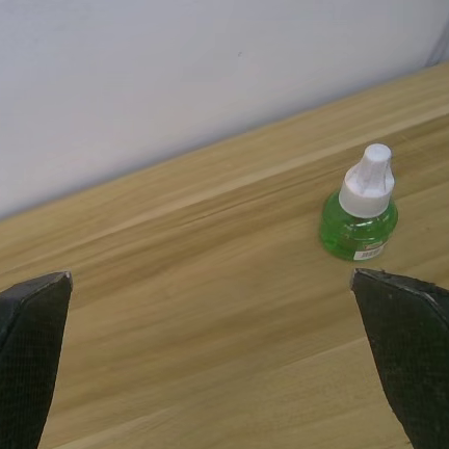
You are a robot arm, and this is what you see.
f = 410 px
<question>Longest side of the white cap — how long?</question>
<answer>Approx. 4.5 cm.</answer>
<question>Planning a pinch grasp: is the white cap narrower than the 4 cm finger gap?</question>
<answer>Yes.</answer>
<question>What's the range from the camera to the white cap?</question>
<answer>Approx. 24.4 cm.</answer>
